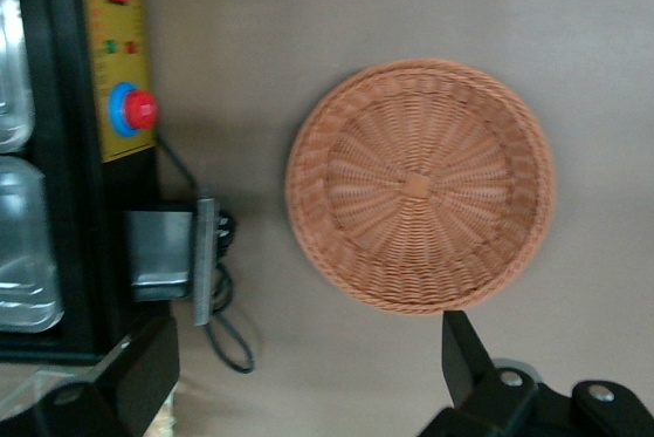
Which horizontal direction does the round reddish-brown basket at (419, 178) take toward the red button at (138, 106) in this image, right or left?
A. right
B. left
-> B. left
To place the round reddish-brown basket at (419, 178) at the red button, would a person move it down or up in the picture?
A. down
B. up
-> B. up
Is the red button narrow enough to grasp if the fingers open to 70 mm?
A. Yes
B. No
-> A. Yes
